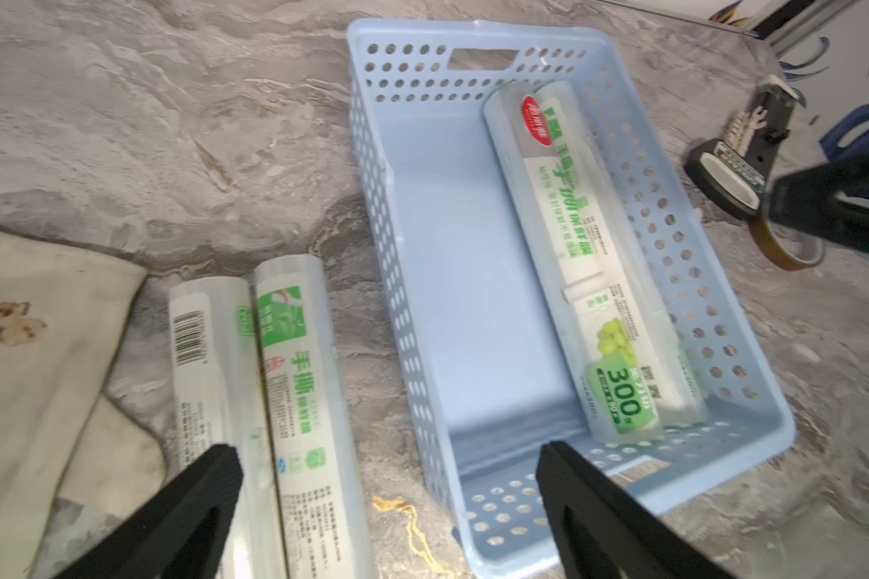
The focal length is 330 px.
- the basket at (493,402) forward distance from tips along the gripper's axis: 13.4 centimetres
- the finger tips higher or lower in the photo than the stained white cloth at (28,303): lower
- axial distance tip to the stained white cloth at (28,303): 11.7 centimetres
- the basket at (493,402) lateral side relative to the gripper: right
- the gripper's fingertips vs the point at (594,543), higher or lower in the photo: higher
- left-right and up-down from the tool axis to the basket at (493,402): right 8.4 centimetres; down 11.7 centimetres
